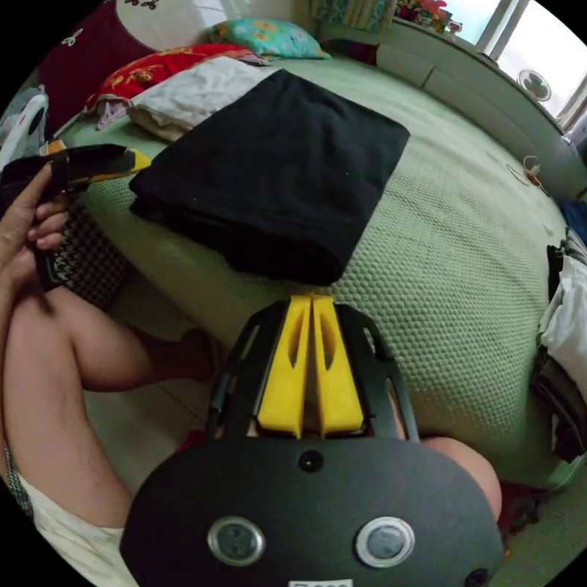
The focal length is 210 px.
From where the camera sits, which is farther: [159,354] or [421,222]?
[159,354]

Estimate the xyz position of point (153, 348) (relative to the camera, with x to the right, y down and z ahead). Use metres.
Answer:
(-0.309, 0.114, 0.389)

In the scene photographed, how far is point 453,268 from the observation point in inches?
8.62

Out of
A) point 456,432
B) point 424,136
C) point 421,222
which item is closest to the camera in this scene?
point 456,432

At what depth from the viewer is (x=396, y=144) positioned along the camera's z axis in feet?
0.99

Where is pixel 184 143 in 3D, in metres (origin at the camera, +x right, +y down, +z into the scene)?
(-0.180, -0.238, 0.261)

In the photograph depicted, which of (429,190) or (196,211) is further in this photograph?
(429,190)

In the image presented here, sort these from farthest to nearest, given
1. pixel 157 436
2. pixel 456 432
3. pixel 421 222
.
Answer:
pixel 157 436, pixel 421 222, pixel 456 432

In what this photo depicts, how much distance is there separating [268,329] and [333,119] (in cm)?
40.4

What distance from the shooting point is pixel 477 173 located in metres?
0.34

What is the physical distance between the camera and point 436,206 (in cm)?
26.4

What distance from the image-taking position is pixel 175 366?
0.45 meters

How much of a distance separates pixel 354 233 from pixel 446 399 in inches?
8.40

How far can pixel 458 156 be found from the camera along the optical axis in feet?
1.14

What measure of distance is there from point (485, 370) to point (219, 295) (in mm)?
329

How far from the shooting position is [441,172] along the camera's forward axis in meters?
0.30

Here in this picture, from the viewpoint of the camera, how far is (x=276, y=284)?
0.696ft

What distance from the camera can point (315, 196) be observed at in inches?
9.40

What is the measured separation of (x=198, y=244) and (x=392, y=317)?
0.23 meters

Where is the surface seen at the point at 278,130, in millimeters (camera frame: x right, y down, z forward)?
(-31, -263, 278)

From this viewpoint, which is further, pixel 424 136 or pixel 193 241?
pixel 424 136

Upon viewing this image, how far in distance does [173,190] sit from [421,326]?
34.5 centimetres

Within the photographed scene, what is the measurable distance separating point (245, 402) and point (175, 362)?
1.622ft
